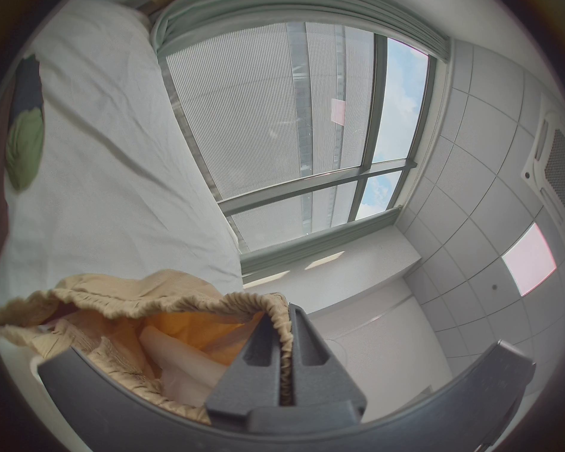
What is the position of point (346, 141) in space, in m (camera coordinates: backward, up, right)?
(-1.358, 0.842, 0.634)

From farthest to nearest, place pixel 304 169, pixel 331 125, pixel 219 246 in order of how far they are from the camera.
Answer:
pixel 304 169 > pixel 331 125 > pixel 219 246

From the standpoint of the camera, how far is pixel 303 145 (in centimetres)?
128.6

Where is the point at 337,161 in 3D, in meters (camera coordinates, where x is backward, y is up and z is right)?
(-1.510, 0.682, 0.584)

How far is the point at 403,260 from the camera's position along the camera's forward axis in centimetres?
203.3

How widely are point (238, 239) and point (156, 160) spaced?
4.330ft

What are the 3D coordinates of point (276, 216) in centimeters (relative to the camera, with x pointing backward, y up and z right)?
(-166.2, 10.6, -7.0)

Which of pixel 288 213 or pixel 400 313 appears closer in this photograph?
pixel 288 213

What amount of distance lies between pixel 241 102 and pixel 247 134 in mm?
247

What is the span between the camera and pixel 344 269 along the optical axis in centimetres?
210.7

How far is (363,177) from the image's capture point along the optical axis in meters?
1.574

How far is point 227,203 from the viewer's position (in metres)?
1.453

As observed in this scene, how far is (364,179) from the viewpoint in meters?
1.694

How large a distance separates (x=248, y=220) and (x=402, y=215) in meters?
2.476

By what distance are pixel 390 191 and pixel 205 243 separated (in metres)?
2.544

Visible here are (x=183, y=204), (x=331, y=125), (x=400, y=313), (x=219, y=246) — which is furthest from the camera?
(x=400, y=313)

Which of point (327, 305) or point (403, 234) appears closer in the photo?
point (327, 305)

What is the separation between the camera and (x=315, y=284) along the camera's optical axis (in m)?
2.019

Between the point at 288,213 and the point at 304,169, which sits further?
the point at 288,213

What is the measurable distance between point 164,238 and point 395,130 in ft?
7.388

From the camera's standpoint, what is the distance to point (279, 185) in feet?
5.013

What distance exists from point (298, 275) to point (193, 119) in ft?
6.941

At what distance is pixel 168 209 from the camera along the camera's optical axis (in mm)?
527
